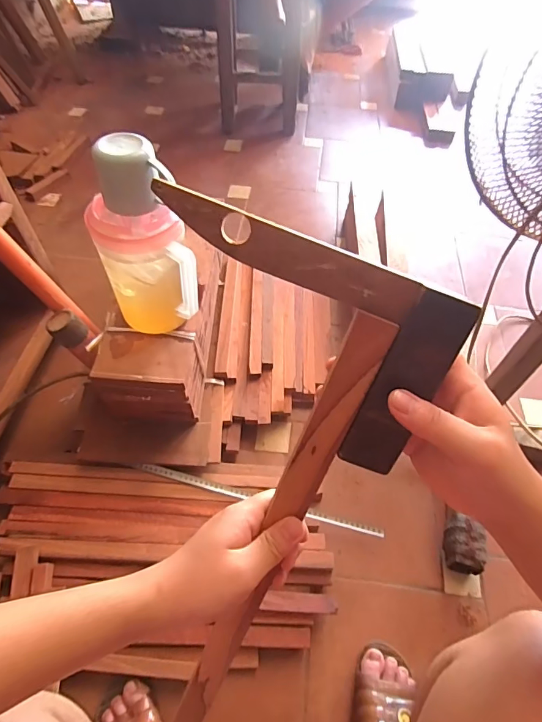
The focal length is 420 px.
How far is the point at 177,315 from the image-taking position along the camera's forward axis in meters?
0.715

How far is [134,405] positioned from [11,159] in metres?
1.198

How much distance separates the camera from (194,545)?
0.305 meters

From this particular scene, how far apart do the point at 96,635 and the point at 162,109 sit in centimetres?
199.7

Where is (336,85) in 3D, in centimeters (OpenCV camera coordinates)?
(32.5, -137.0, 210.2)

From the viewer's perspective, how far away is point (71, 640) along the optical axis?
0.262m

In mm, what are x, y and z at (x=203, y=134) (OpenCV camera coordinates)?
(-272, -911, 1705)

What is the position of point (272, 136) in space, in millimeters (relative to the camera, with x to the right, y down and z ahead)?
(7, -913, 1719)

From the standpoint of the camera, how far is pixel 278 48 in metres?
1.765

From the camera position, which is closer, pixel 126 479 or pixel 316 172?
pixel 126 479

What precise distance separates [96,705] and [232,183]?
4.715 feet

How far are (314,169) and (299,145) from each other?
0.181m

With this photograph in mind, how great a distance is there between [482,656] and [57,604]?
325 mm

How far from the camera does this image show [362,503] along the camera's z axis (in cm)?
82.5

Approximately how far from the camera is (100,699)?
2.082 feet

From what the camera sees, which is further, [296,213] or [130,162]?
[296,213]

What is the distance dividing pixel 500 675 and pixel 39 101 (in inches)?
89.78

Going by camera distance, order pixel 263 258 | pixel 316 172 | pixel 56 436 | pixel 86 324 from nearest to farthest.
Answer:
pixel 263 258 < pixel 86 324 < pixel 56 436 < pixel 316 172

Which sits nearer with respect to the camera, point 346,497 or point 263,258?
point 263,258

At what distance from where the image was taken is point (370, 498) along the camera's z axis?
82.7cm

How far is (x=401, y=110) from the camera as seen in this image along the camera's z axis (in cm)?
185.7

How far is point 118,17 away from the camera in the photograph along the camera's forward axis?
224.2 cm

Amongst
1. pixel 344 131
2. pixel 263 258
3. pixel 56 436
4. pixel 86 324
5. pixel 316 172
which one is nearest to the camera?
pixel 263 258
